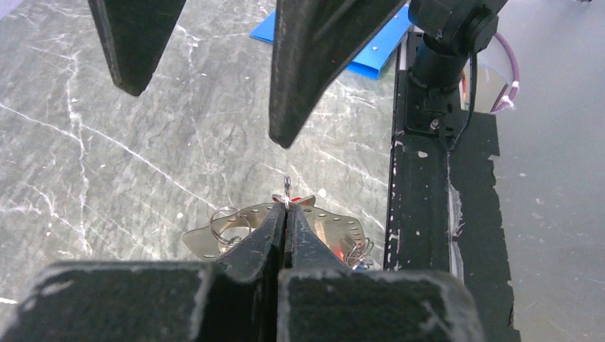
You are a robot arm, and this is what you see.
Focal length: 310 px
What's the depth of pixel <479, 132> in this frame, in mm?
379

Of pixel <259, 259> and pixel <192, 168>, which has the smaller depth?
pixel <259, 259>

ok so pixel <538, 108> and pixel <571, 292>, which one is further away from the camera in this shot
pixel <538, 108>

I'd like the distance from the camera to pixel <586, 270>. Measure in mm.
292

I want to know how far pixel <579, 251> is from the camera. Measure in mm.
301

